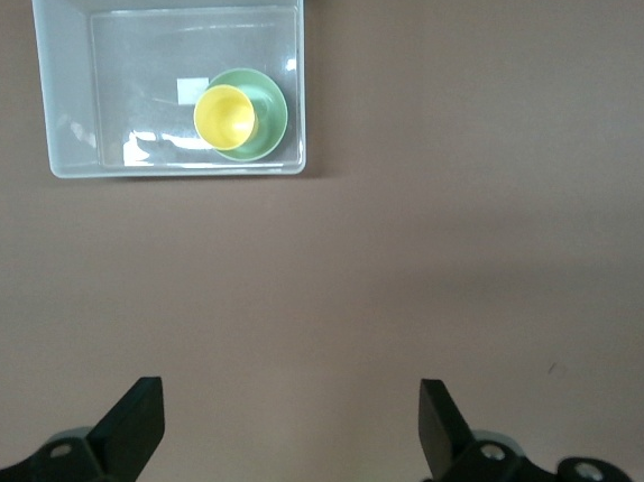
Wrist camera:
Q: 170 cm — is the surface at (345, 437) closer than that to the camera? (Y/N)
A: Y
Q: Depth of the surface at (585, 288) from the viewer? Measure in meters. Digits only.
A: 0.644
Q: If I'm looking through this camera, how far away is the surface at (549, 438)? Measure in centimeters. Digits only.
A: 68.2
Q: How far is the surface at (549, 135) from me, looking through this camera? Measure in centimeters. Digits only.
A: 61.2
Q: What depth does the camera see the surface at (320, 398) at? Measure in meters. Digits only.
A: 0.680
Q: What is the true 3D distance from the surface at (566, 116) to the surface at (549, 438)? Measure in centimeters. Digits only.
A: 49.4
